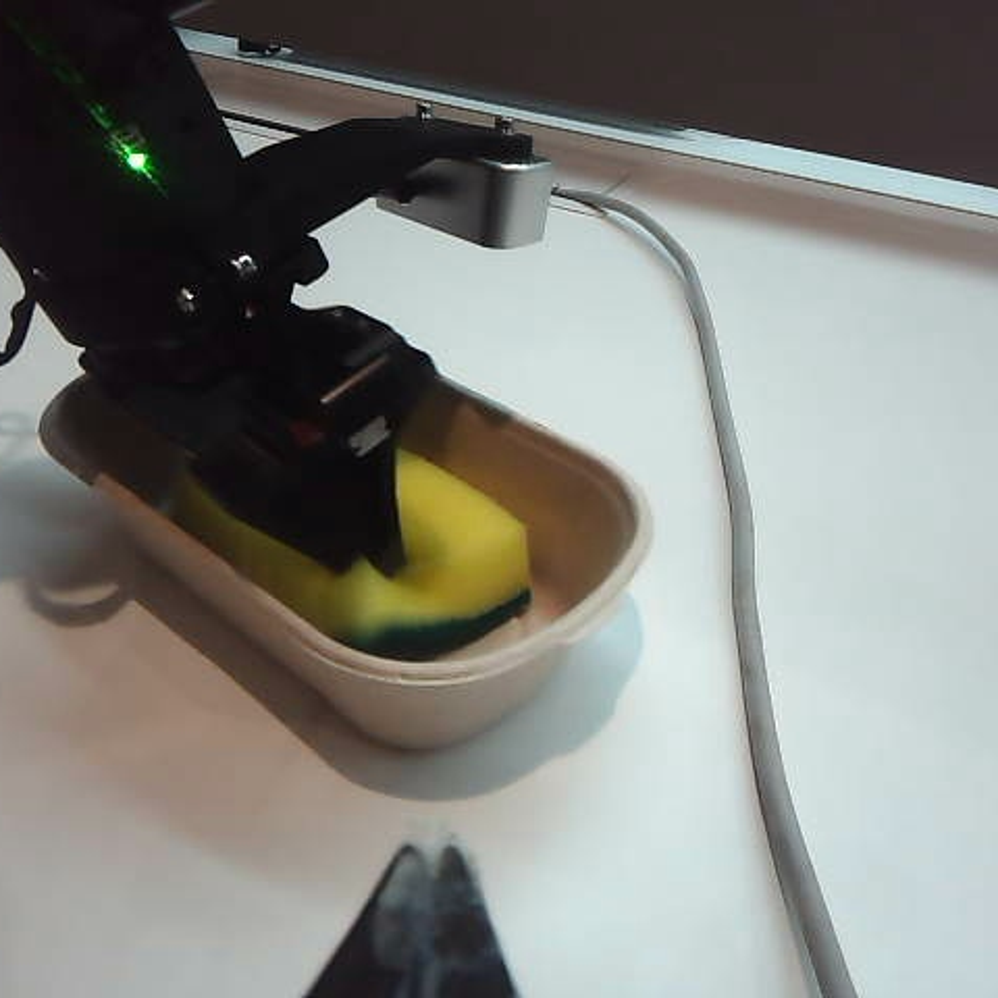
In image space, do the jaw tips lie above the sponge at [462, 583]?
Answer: No
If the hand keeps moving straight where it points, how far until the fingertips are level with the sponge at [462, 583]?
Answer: About 0.158 m
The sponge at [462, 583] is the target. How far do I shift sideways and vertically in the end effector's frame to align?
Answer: Left: 0.005 m; down: 0.051 m
